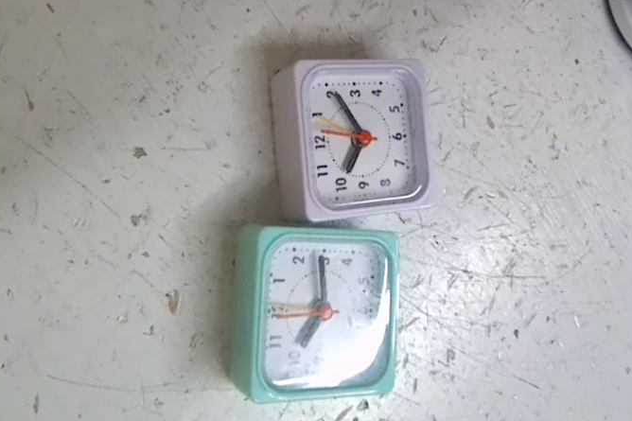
Input: Before the grasp: does the glossy mint-green square clock located at (x=313, y=343) fit within a 2 inches grip aperture?
Output: Nope
